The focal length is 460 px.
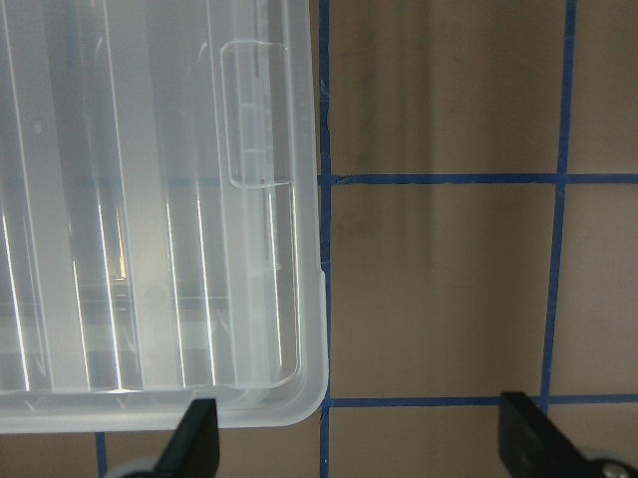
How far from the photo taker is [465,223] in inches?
18.59

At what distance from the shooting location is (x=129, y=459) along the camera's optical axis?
50.5cm

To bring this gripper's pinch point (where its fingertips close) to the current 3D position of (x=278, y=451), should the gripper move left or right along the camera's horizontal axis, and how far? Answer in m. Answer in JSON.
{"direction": "left", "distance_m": 0.062}

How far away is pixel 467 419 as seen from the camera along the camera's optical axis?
0.505m

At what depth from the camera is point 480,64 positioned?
0.449 meters

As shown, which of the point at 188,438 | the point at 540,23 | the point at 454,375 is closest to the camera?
the point at 188,438

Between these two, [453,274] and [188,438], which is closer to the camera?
[188,438]

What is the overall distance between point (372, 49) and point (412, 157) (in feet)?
0.366

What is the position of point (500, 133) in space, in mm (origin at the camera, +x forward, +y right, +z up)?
(459, 175, 102)

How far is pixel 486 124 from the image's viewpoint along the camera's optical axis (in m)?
0.457

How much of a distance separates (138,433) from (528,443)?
48.3 centimetres

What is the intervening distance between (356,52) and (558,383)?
1.345ft

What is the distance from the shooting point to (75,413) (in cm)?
31.0

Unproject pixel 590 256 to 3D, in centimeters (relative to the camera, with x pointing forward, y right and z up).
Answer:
(47.9, 27.7, -2.1)

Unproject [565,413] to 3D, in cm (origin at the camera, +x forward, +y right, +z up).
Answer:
(50.5, 26.5, -19.6)

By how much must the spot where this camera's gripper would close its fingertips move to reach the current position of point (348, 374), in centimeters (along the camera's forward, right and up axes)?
(33.5, 1.4, -8.9)

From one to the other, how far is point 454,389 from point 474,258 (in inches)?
5.75

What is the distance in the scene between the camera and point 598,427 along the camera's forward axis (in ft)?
1.668

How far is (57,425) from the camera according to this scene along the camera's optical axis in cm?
30.8

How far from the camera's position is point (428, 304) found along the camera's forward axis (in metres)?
0.484

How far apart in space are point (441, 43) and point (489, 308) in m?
0.273

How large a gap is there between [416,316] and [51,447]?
0.423 metres

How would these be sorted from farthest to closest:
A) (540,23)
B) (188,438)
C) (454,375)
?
(454,375) > (540,23) > (188,438)

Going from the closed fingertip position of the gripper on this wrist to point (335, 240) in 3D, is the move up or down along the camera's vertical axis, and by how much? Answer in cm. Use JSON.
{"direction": "up", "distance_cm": 5.5}

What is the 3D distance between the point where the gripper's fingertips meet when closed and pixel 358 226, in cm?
31.9

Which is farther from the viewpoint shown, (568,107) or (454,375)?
(454,375)
